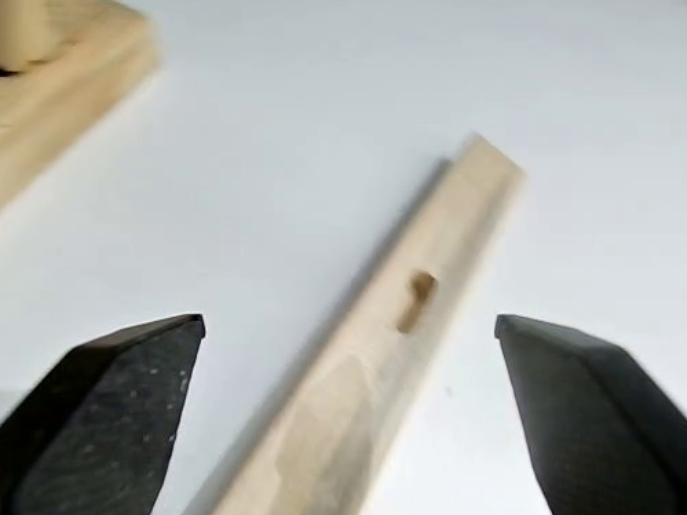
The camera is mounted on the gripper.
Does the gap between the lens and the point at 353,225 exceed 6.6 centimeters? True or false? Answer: True
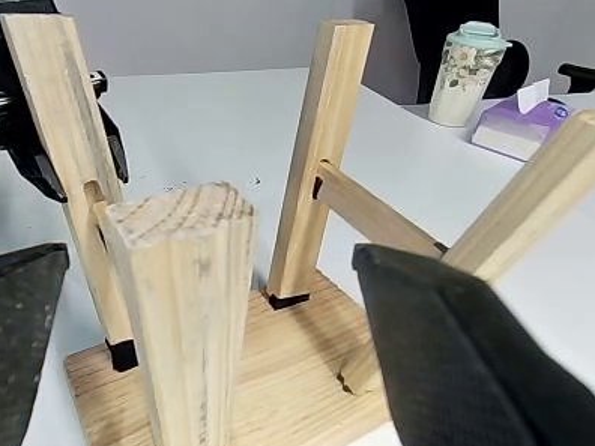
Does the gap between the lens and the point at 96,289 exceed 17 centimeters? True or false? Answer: True
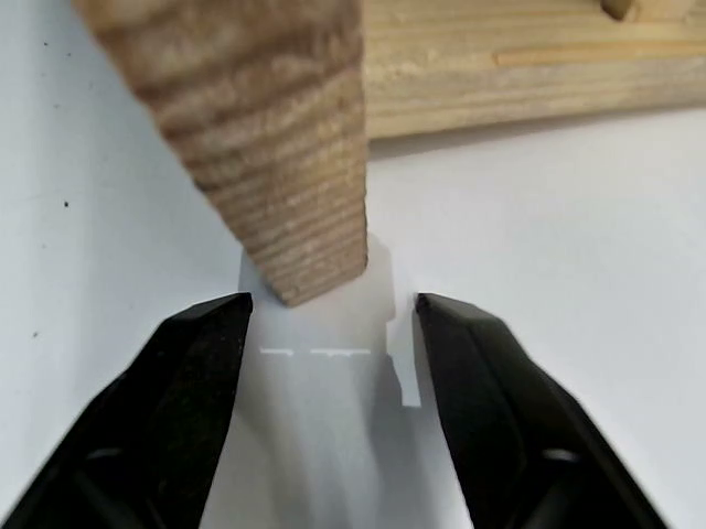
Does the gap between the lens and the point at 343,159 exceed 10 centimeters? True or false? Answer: False
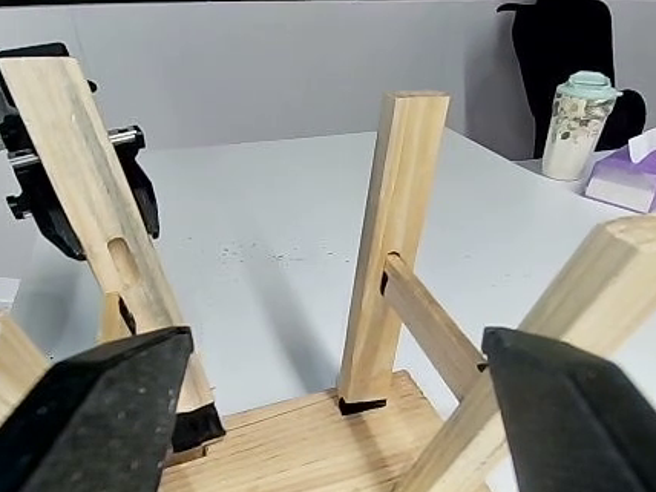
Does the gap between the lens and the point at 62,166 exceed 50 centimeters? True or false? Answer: False
